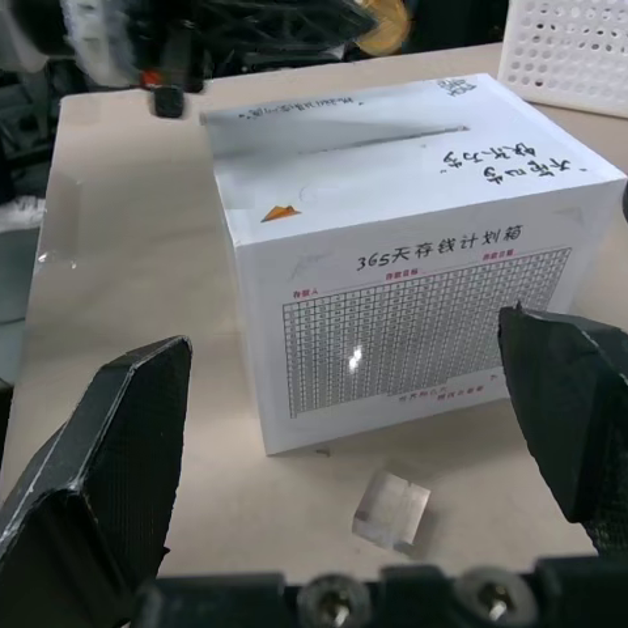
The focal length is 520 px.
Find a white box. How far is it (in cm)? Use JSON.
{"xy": [437, 206], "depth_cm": 20.2}
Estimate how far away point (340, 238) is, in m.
0.197
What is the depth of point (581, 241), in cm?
22.7
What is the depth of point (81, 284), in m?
0.388
